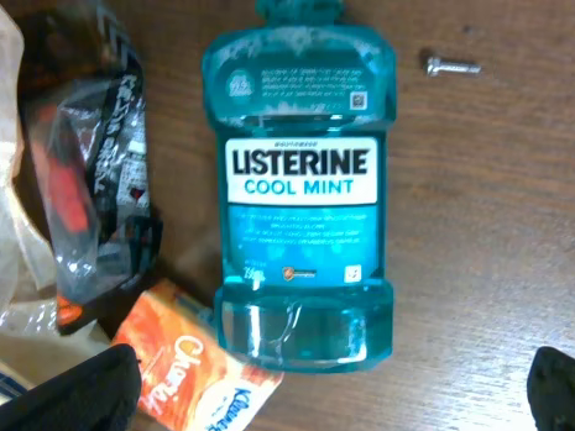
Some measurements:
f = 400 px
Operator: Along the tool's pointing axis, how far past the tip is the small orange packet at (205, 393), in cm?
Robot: Estimated 5.9 cm.
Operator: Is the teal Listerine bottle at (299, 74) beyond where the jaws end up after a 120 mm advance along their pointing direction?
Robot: nope
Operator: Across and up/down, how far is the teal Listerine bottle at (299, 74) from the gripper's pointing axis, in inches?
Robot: Move 0.4 in left and 2.3 in up.
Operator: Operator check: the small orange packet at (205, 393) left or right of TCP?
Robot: Looks like left.
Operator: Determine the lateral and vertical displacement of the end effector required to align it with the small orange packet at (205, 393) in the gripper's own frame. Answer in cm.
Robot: The gripper should go 5.6 cm left and 7.4 cm down.
